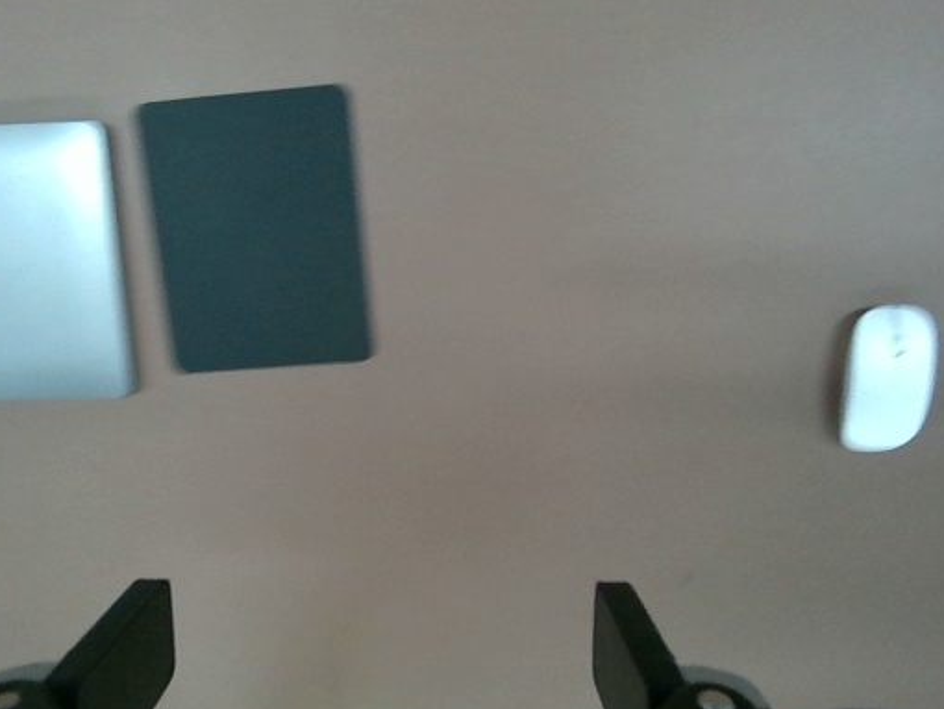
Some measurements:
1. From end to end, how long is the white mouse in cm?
around 11.1 centimetres
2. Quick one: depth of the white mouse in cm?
around 52.5 centimetres
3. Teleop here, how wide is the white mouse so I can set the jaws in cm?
around 6.3 centimetres
